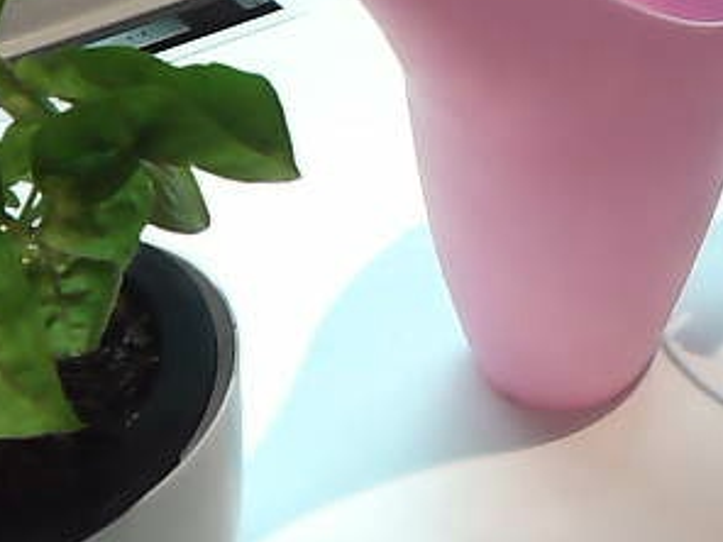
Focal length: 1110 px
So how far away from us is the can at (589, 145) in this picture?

Somewhere near 0.341 metres.

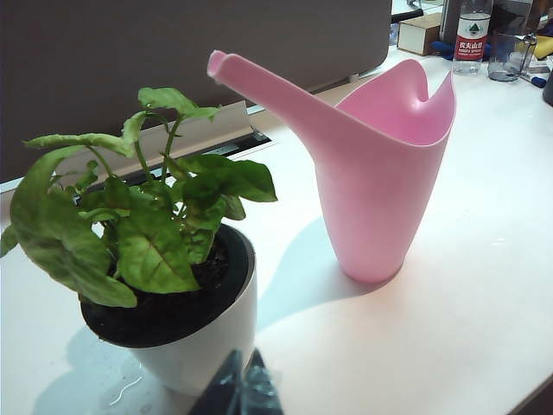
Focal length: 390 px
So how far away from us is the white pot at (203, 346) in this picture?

Somewhere near 0.293 metres.

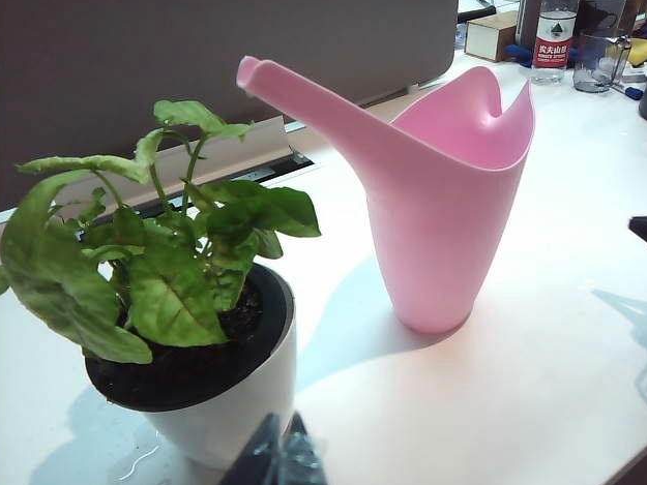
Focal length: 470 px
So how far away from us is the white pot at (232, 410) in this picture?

Somewhere near 0.293 metres.

